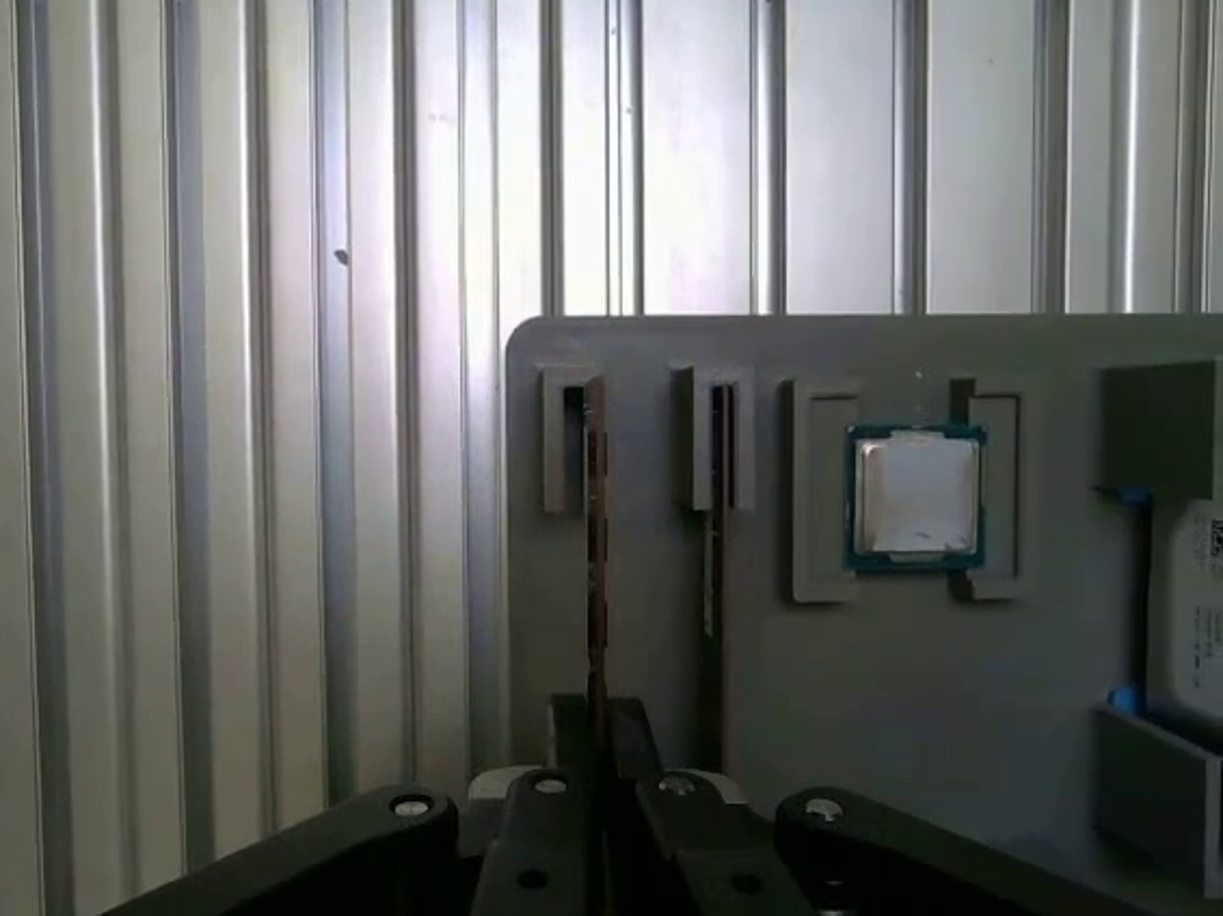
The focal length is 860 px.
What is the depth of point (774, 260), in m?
0.231
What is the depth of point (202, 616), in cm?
23.3
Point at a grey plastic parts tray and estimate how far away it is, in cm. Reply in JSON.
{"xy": [943, 692], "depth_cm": 22.8}
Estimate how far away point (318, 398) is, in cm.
23.1
